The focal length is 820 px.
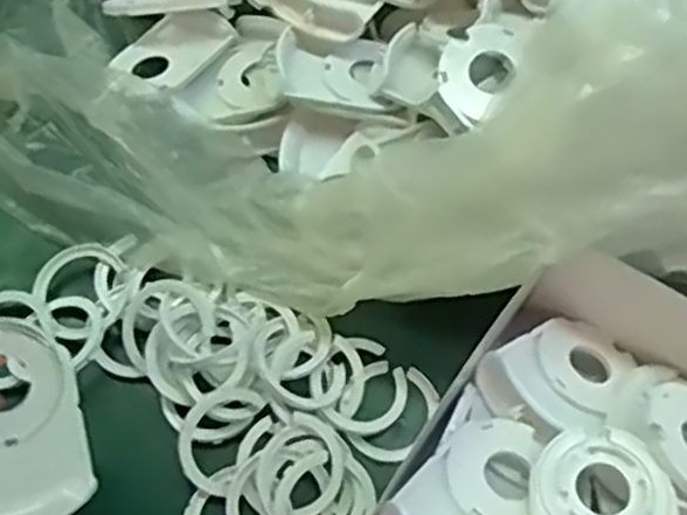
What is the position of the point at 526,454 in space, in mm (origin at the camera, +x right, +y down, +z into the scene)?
(80, 85, 362)

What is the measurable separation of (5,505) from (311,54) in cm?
28.3

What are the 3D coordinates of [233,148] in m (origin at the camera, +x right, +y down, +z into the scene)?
(-0.065, -0.064, 0.478)

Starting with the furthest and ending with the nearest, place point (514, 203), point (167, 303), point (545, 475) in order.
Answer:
point (167, 303) > point (514, 203) > point (545, 475)

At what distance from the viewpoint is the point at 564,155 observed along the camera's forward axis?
0.373 meters

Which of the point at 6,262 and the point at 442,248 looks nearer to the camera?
the point at 442,248

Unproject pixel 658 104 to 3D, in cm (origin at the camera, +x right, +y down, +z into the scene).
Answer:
(13.9, -6.8, 35.8)

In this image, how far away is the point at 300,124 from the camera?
1.535 ft

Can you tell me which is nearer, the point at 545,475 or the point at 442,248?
the point at 545,475

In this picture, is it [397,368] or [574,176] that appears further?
[397,368]

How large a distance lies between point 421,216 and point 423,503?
0.127m

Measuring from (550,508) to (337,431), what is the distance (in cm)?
11.7

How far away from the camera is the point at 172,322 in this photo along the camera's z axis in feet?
1.356

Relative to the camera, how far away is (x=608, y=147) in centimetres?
36.9

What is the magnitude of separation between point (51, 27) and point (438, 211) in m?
0.302

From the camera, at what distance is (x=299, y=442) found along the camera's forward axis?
1.331 ft

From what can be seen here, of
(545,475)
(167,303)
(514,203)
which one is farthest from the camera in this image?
(167,303)

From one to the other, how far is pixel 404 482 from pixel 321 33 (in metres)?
0.254

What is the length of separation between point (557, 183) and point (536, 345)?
0.081m

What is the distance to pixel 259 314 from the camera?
0.424 m

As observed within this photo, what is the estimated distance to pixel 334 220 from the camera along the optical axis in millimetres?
429

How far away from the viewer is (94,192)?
44.1 centimetres

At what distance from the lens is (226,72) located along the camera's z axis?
49.9 cm
